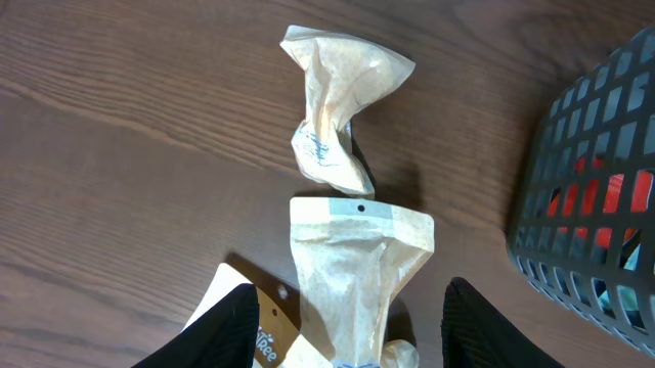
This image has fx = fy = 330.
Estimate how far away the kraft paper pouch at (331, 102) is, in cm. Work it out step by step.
Actual size ≈ 15.7 cm
Edge pixels: (308, 177), (353, 37)
Size in pixels = √((353 - 308)² + (177 - 37)²) = 147 px
Distance from the camera = focal length × actual size / size in pixels = 330 × 15.7 / 147 = 35.2 cm
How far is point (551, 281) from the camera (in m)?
0.260
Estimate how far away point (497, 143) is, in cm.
38.3
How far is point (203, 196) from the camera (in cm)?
38.1
